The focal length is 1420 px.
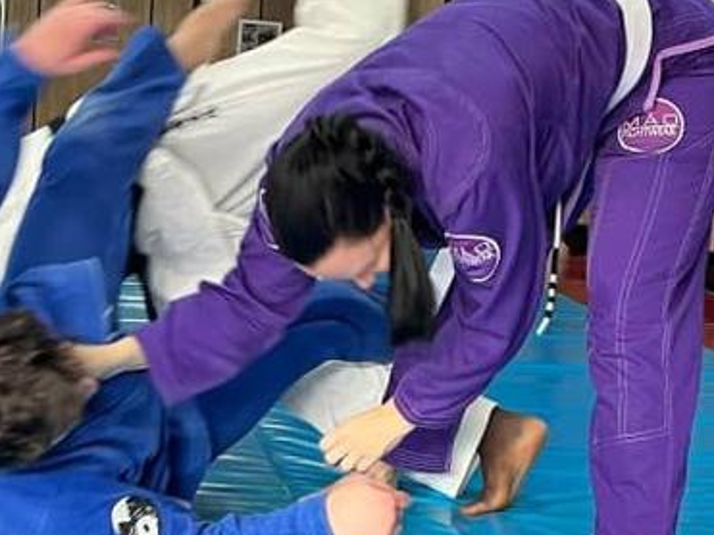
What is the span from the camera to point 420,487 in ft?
7.97

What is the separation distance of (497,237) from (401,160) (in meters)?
0.14

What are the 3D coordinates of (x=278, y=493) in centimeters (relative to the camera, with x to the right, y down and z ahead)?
(-13, 38, 236)

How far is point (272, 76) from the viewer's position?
8.88 ft

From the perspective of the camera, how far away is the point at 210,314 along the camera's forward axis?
1.77 metres

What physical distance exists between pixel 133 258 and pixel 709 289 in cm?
480

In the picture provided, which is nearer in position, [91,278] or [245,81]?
[91,278]

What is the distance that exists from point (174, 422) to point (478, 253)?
671 millimetres

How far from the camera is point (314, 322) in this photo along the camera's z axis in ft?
7.42

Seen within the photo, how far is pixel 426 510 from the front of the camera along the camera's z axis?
2297mm

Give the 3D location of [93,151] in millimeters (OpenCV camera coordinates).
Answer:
(-436, -193, 2332)

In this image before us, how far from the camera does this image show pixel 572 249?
8.79 meters

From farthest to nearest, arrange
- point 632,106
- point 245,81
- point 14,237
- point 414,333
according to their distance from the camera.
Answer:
point 245,81
point 14,237
point 632,106
point 414,333

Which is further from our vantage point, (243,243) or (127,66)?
(127,66)

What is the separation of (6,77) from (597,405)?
96 cm

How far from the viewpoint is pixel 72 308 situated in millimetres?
1951

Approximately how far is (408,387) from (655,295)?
1.18ft

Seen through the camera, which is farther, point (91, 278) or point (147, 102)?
point (147, 102)

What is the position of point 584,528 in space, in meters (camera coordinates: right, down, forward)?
(0.36, 0.41, 2.26)

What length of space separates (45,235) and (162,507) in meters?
0.59

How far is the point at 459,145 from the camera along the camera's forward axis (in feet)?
5.04

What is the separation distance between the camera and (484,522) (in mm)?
2251

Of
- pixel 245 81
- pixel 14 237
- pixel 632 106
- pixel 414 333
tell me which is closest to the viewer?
pixel 414 333
